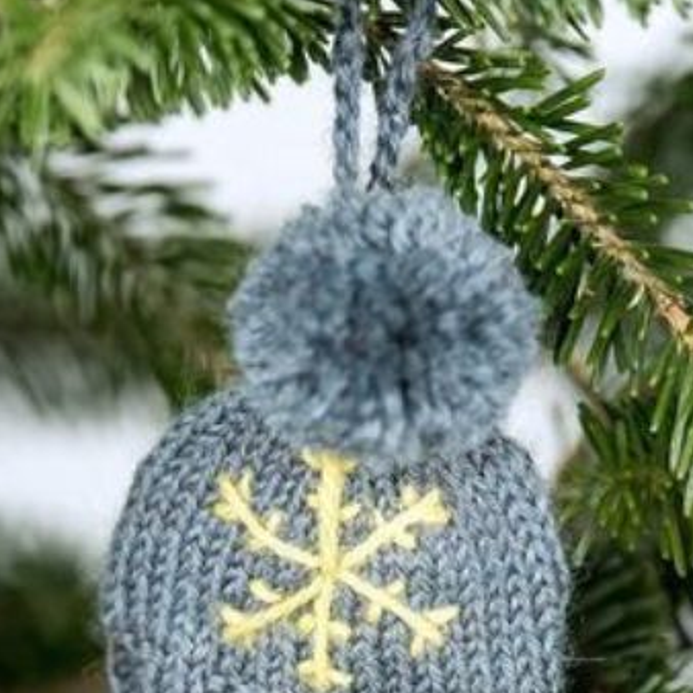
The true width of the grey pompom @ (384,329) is 0.04 metres.
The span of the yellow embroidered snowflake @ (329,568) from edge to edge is 0.03 metres.
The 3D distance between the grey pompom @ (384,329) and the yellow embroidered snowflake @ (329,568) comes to 0.04 metres.
